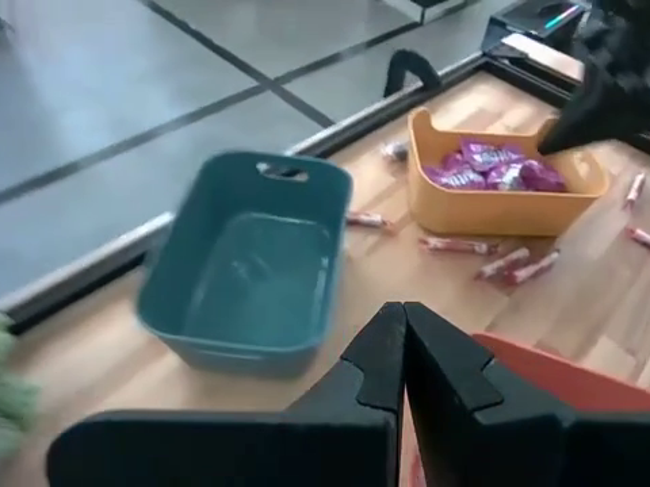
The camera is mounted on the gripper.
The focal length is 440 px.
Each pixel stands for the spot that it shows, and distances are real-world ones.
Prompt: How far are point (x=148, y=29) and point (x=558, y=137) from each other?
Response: It's about 280.4 cm.

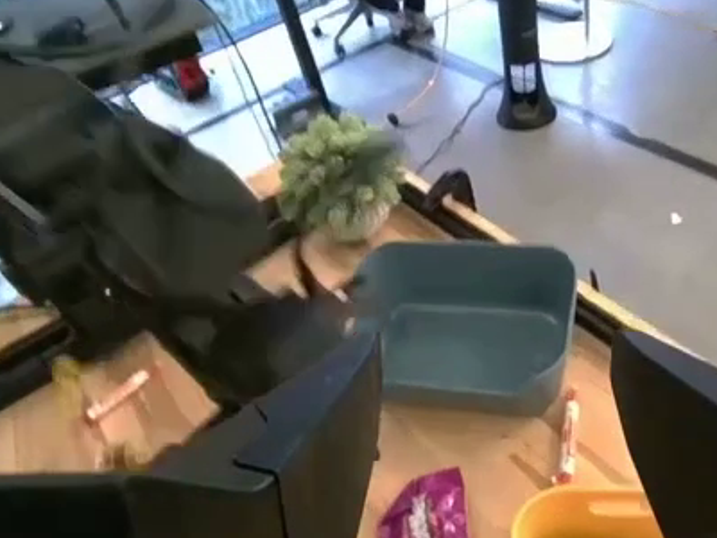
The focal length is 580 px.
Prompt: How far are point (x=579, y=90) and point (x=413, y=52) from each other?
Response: It's about 101.3 cm.

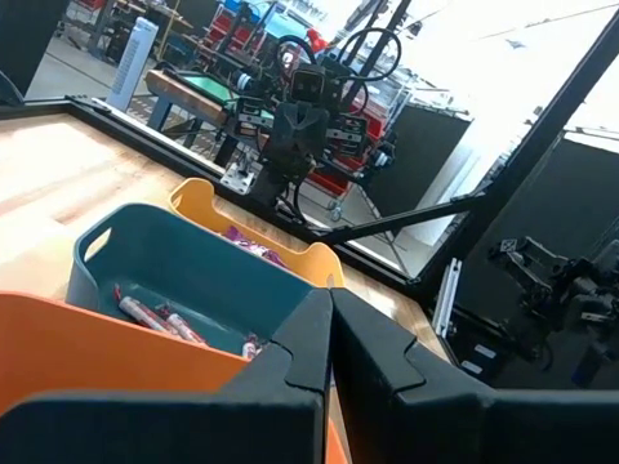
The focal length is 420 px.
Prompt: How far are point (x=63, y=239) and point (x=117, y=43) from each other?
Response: It's about 552.2 cm.

